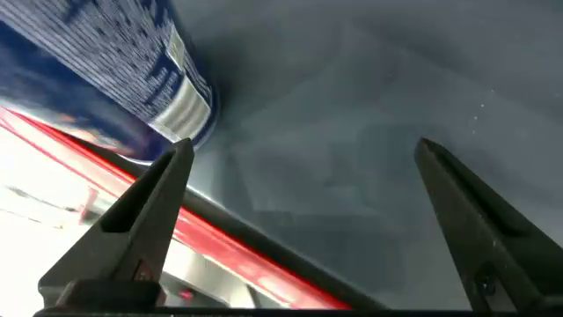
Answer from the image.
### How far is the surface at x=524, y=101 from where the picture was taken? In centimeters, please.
~16.8 cm

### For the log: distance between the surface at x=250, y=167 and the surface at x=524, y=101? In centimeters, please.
~16.4 cm

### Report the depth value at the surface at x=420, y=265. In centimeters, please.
~14.3 cm

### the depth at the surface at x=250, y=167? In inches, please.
~6.0 in

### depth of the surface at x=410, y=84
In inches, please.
~6.7 in

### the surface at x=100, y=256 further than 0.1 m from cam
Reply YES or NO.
NO

